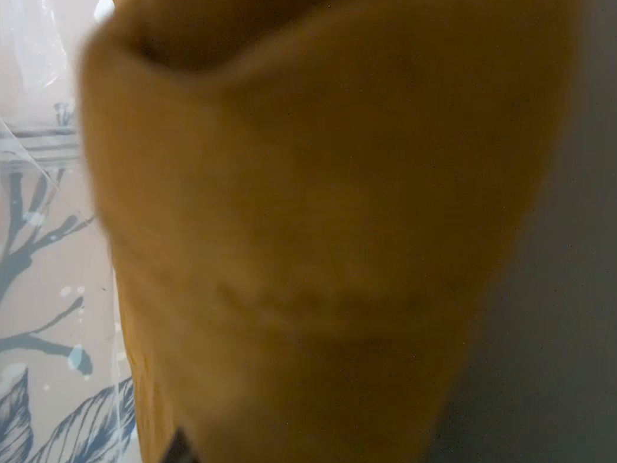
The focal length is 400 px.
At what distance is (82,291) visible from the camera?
1.848 ft

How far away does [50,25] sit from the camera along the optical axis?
38.5cm

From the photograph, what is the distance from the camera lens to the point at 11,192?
1.791ft

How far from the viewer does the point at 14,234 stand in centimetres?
53.9

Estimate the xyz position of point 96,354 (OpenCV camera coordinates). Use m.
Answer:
(-0.303, 0.162, 0.556)

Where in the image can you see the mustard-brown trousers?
[300, 195]

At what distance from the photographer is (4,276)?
52.5 centimetres

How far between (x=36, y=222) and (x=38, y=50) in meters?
0.251

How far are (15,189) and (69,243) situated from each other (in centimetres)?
11.4

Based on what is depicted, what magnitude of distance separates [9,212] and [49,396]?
249mm

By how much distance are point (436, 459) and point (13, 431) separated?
61.3 cm

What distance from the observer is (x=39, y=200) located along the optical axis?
561 millimetres

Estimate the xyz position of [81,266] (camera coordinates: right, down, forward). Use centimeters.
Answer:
(-34.1, 4.8, 56.9)

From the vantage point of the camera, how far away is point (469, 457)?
0.081 m

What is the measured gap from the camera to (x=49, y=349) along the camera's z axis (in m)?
0.533
